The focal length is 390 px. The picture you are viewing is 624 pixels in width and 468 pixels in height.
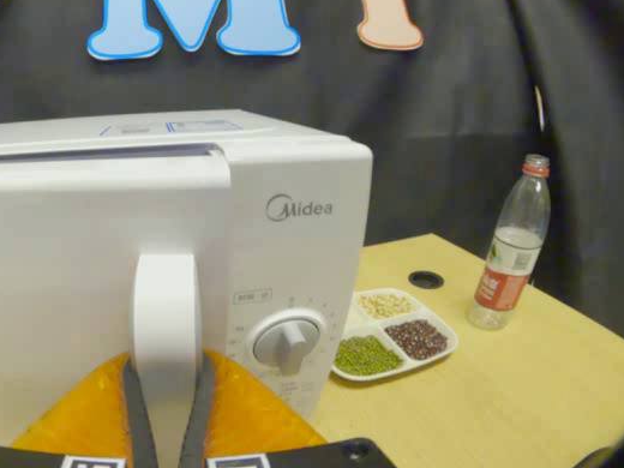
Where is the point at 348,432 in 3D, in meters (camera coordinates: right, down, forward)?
(0.052, 0.201, 0.308)

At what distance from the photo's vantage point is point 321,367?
0.246 m

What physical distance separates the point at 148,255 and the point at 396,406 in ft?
1.023

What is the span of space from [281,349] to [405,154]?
0.617 meters

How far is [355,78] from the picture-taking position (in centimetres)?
65.8

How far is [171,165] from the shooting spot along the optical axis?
0.485ft

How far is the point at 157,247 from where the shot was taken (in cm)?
15.1

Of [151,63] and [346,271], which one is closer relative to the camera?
[346,271]

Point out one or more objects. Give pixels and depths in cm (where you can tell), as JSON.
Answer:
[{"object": "white microwave", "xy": [293, 177], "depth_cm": 17.7}, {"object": "wooden table", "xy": [514, 424]}, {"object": "red label", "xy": [501, 289]}, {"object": "food", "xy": [405, 335], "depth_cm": 44.3}]

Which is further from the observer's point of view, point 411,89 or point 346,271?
point 411,89

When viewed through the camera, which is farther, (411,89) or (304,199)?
(411,89)

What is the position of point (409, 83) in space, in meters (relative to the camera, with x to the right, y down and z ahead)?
(0.221, -0.324, 0.714)

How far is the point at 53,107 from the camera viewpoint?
1.401 feet

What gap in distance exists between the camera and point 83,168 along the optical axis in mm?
132

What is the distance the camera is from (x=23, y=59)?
0.376 meters

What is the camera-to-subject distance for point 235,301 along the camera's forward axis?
0.194 metres

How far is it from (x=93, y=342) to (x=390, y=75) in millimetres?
720
